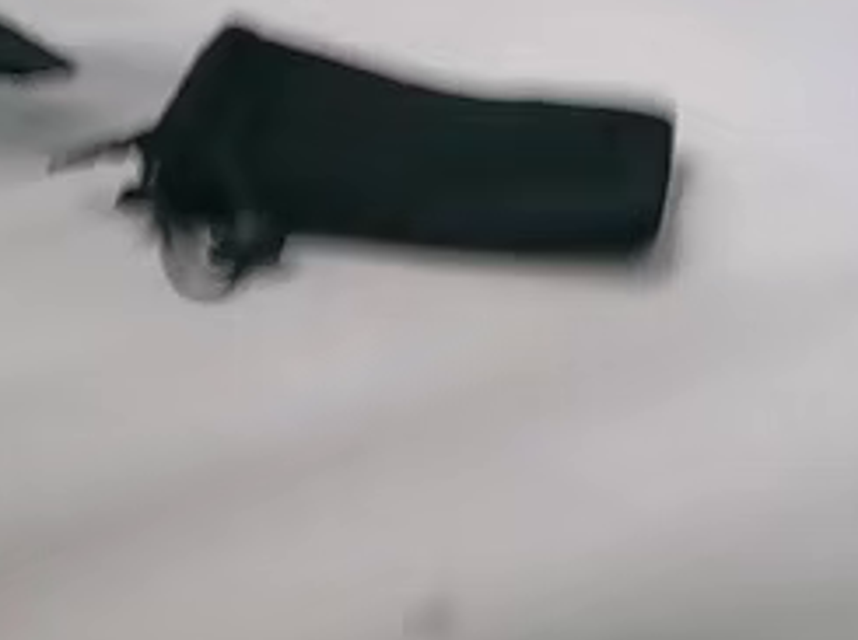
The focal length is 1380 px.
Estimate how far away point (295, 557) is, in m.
0.261
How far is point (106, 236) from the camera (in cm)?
37.8
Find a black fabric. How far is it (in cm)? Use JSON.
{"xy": [278, 141], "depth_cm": 39.5}
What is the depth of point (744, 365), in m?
0.326
